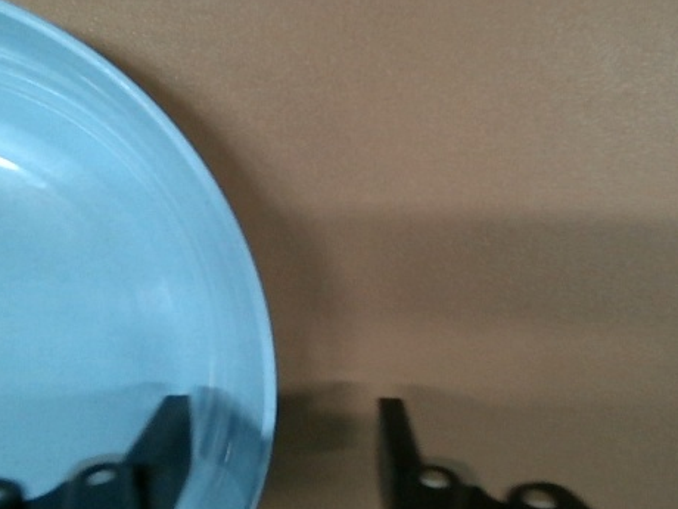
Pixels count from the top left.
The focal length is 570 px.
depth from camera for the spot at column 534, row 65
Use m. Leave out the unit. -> 0.153
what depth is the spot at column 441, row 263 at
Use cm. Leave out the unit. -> 16.2
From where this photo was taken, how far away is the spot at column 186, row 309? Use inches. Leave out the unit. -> 6.1
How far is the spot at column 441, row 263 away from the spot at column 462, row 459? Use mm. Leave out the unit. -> 59
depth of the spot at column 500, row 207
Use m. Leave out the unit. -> 0.160
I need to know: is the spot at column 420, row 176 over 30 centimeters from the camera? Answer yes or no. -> No.
